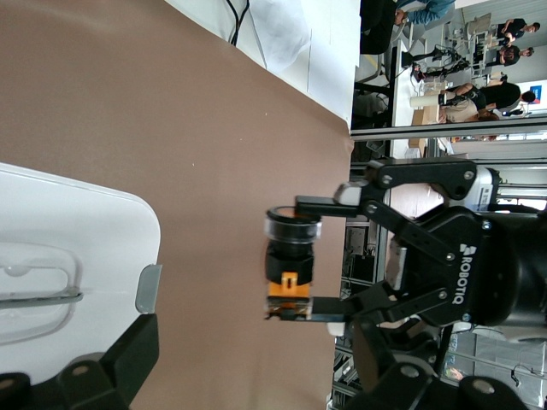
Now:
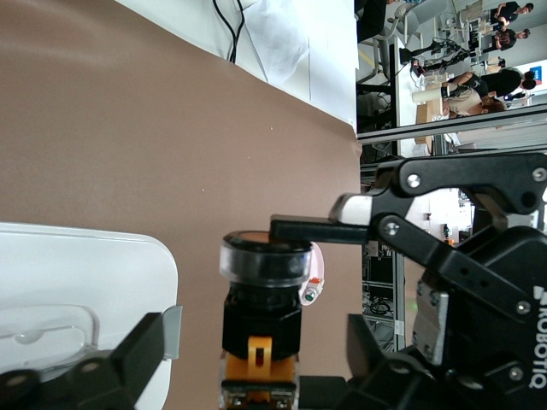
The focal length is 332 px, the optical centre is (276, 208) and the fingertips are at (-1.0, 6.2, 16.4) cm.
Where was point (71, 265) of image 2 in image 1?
[61, 211]
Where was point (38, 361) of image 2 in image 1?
[24, 294]
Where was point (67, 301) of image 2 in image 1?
[54, 243]
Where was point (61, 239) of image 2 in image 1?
[54, 186]
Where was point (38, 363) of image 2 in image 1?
[23, 296]
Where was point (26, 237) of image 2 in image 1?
[21, 179]
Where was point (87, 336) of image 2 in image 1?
[70, 278]
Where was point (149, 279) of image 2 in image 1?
[133, 235]
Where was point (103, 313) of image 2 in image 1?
[87, 259]
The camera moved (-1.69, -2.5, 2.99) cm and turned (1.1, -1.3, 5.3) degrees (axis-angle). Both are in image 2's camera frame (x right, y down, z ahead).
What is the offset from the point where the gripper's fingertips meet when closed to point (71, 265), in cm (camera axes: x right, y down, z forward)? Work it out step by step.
Same point in image 1: (61, 211)
Lens distortion: small
With the camera's turn undone = (61, 211) rotated by (-1.1, 1.3, -5.3) degrees = (73, 237)
Parallax in y = 237 - 265 = -28 px
Pixels from centre = 237 - 208 = 29 px
Depth = (focal length * move down - pixels from centre * move ahead) / parallax = (332 * (-2.5) - 29 * 2.99) / (-28) = (-830 - 86.71) / (-28) = -916.71 / (-28) = 32.7 cm
Right of the camera ~ -20.4 cm
Down from the camera ~ 5.7 cm
Offset = (right, down, depth) - fingertips = (-20.4, 5.7, 32.7) - (-1.0, 6.2, 16.4) = (-19.4, -0.5, 16.3) cm
Would closing now pinch that exact spot? no
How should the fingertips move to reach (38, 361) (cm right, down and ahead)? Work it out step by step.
Same point in image 1: (24, 294)
Lens distortion: small
With the camera's turn undone = (24, 294) rotated by (-1.1, 1.3, -5.3) degrees = (43, 322)
Parallax in y = 322 - 361 = -39 px
Pixels from centre = 322 - 208 = 114 px
Depth = (focal length * move down - pixels from centre * move ahead) / parallax = (332 * (-2.5) - 114 * 2.99) / (-39) = (-830 - 340.86) / (-39) = -1170.86 / (-39) = 30.0 cm
Right of the camera ~ -21.7 cm
Down from the camera ~ 14.0 cm
Offset = (right, down, depth) - fingertips = (-21.7, 14.0, 30.0) - (-1.0, 6.2, 16.4) = (-20.7, 7.8, 13.6) cm
Would closing now pinch that exact spot? no
